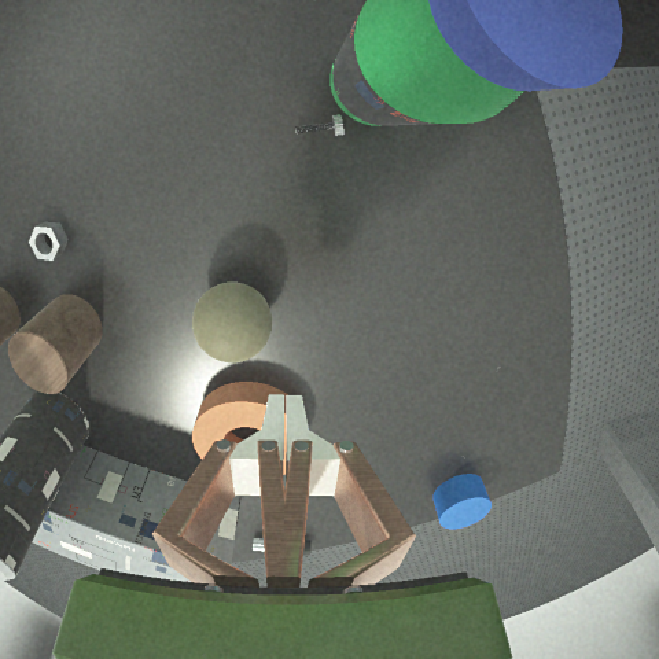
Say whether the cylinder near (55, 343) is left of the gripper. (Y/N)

Y

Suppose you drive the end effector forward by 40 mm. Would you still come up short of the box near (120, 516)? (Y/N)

N

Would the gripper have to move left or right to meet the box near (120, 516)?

In this image, the box near (120, 516) sits on the gripper's left.

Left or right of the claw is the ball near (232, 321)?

With the gripper as reference, the ball near (232, 321) sits to the left.

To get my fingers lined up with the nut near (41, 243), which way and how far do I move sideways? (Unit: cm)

The lateral move that lines the hand up with the nut near (41, 243) is 14.0 cm to the left.

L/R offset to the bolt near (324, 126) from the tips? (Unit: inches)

The sideways correction needed to align the end effector with the bolt near (324, 126) is 0.7 in to the right.

